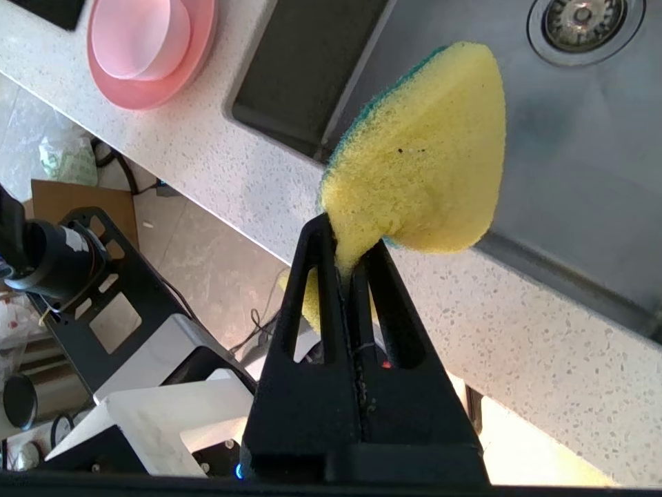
Given the spot at pixel 569,454 and the spot at pixel 325,90, the farther one from the lens is the spot at pixel 325,90.
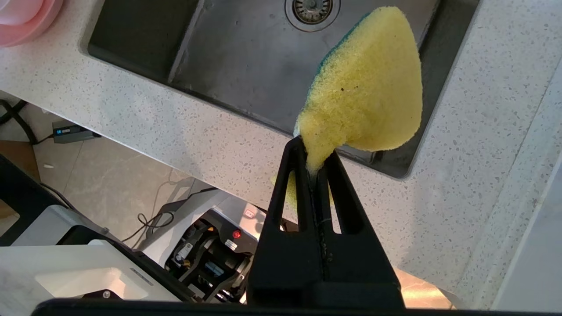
Given the spot at pixel 111,102 and the spot at pixel 535,225, the farther one from the lens is the spot at pixel 111,102.
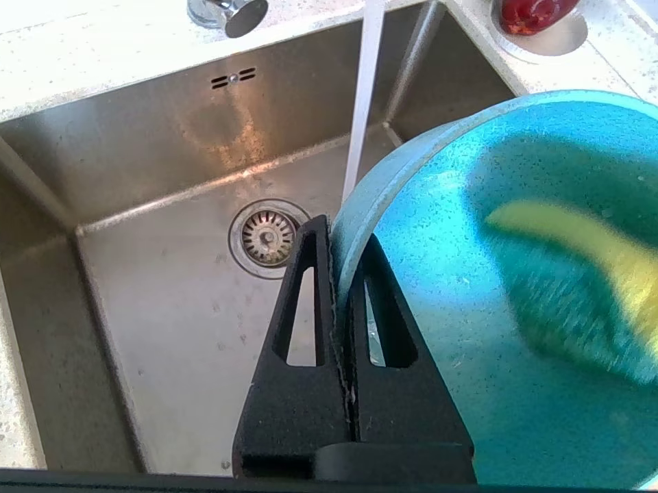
Given the spot at pixel 133,352 and the spot at pixel 66,140, the farther one from the lens is the spot at pixel 133,352.
